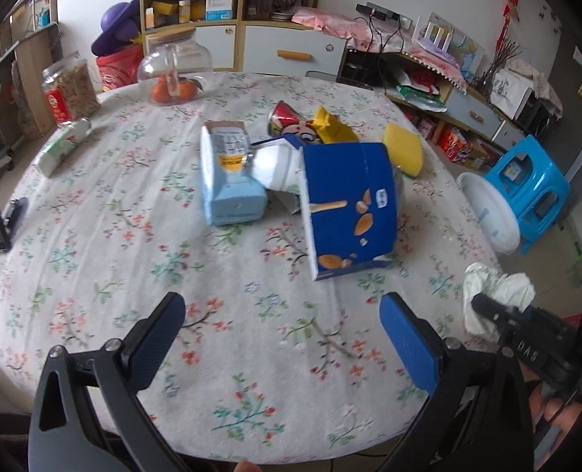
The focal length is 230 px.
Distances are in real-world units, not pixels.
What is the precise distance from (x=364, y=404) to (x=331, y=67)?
0.949 metres

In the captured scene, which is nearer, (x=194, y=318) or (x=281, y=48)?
(x=194, y=318)

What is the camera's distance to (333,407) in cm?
12.9

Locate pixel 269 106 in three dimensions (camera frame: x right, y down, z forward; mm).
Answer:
(-32, -207, 330)

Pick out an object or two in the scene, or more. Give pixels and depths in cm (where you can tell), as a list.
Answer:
- food jar [70, 89]
- glass jar [173, 75]
- small bottle [61, 147]
- light blue carton [229, 181]: 18.3 cm
- can [283, 115]: 24.5 cm
- dark blue box [350, 210]: 16.2 cm

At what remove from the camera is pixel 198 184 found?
0.704 feet

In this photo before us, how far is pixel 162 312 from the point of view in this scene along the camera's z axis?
85 mm

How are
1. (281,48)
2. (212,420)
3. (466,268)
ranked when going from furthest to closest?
(281,48)
(466,268)
(212,420)

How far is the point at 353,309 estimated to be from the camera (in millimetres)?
176

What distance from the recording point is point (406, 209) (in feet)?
0.817

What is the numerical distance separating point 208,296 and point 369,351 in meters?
0.129

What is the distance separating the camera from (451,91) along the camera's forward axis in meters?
0.724

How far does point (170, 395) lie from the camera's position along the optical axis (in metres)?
0.114

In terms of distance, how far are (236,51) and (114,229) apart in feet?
2.649

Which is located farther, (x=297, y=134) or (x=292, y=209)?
(x=297, y=134)

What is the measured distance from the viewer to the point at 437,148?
40.43 inches

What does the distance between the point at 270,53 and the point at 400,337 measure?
90.3 cm

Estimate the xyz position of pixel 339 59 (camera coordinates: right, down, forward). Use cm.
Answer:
(19.0, -65.2, 66.7)
